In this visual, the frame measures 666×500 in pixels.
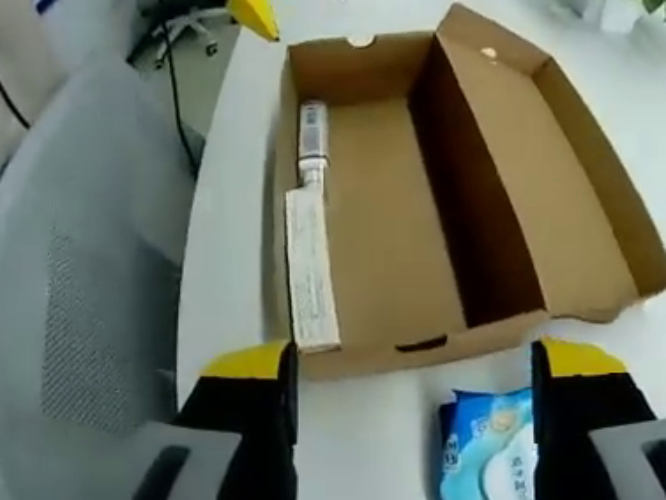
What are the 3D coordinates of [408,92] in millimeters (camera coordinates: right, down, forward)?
(81, -174, 379)

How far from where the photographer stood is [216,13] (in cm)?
189.1

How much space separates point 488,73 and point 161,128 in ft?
1.14

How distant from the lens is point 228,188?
1.194 ft

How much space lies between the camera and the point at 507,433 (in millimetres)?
203

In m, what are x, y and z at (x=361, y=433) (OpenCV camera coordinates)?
(0.014, 0.136, 0.251)

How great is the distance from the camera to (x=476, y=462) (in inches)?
7.89

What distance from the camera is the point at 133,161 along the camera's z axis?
326 millimetres

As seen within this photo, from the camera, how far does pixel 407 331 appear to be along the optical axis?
279 millimetres

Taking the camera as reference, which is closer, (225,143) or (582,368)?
(582,368)

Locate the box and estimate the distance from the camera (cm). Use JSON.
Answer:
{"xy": [378, 205], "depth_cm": 33.2}

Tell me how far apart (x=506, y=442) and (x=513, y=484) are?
3.2 centimetres

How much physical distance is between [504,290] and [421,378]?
91 millimetres

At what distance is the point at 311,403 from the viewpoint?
265 millimetres

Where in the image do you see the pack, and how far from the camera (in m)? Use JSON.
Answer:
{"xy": [500, 488], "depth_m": 0.187}

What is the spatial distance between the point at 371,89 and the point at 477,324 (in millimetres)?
265

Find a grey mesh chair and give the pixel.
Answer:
(60, 297)

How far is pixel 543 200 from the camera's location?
0.24 metres

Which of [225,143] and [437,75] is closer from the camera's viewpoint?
[437,75]

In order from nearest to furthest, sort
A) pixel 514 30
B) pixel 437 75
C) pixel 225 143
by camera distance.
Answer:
pixel 437 75
pixel 225 143
pixel 514 30
